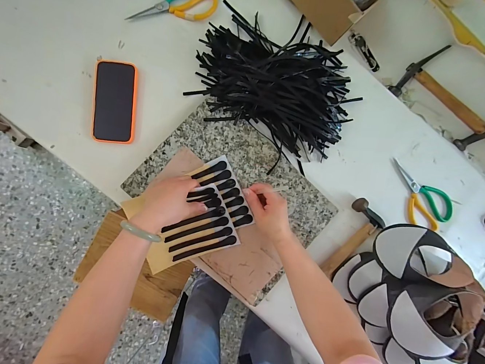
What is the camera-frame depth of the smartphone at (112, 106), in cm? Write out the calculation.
Edge pixels: (116, 61), (110, 142)
Actual span across the line of sight ≈ 17.0 cm
Span in the image = √((116 - 110)² + (142 - 61)²) = 81 px
Focal length ≈ 230 px
Distance from the camera = focal length × actual span / span in the image = 230 × 17.0 / 81 = 48.3 cm
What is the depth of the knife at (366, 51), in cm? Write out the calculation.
Edge pixels: (351, 31), (379, 70)
Actual span across the line of sight ≈ 12.0 cm
Span in the image = √((379 - 351)² + (70 - 31)²) = 48 px
Distance from the camera = focal length × actual span / span in the image = 230 × 12.0 / 48 = 57.5 cm
